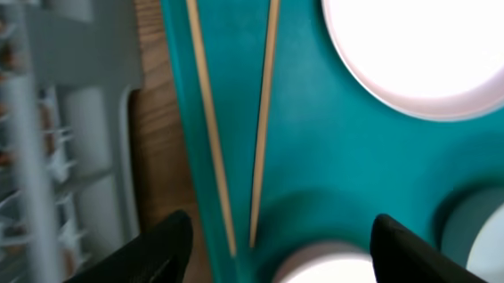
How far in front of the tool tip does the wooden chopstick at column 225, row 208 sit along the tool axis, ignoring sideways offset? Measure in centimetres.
That'd be 10.4 cm.
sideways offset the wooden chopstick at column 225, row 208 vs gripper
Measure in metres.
0.044 m to the left, approximately.
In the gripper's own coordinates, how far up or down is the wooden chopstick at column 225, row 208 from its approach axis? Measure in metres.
Move the gripper 0.088 m down.
